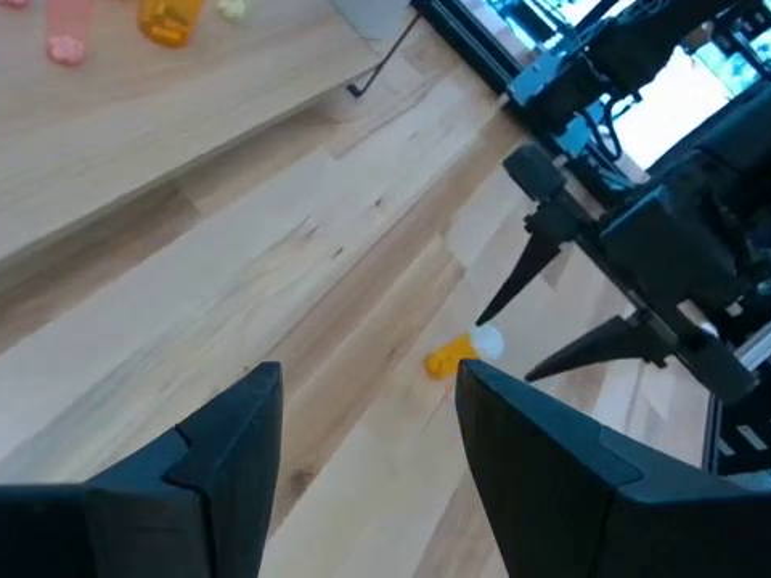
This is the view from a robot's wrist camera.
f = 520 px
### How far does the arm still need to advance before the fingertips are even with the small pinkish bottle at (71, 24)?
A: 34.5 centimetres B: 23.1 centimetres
B

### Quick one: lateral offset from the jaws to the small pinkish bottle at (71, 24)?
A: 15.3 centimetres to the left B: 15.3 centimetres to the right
A

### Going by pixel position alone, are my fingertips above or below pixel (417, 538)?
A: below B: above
B

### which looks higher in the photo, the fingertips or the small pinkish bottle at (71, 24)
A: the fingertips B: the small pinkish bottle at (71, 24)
B

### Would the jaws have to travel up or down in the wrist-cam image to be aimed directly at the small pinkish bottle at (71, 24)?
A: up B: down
A

